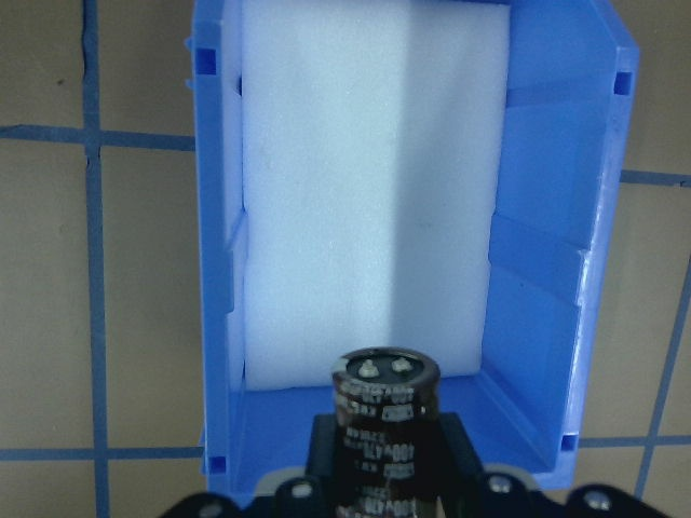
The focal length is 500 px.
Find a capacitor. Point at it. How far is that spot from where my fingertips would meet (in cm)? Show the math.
Where the fingertips would meet: pixel (385, 443), depth ≈ 16.0 cm
Capacitor: pixel (384, 387), depth ≈ 13.1 cm
Forward = object depth - fingertip depth = 13.1 - 16.0 = -2.9 cm
Right of the fingertips ≈ -0.2 cm
Down from the fingertips ≈ -2.5 cm
Total distance = √(forward² + right² + down²) = √((-2.9)² + (-0.2)² + (-2.5)²) = 3.8 cm
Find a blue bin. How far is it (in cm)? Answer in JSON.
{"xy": [574, 54], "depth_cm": 28.1}
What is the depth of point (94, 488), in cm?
39.4
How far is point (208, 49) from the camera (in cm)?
21.0
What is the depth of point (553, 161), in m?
0.30
